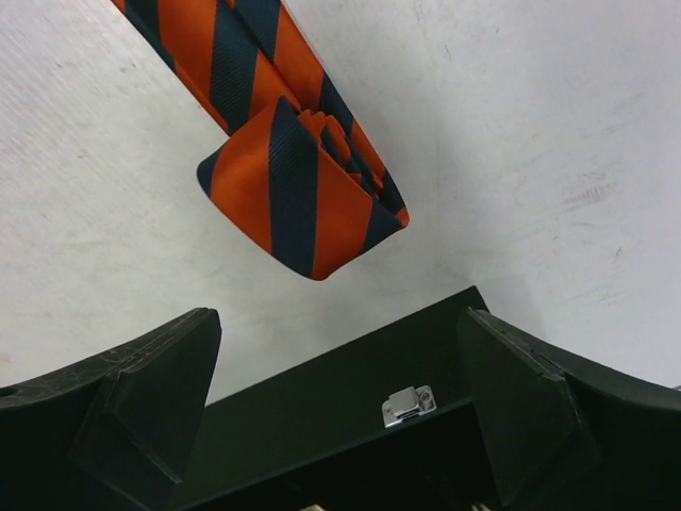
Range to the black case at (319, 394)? 27.9 cm
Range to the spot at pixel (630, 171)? 23.5 cm
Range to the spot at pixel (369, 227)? 18.3 cm
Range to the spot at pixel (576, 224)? 25.3 cm
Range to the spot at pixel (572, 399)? 7.2 cm
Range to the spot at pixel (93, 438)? 7.2 cm
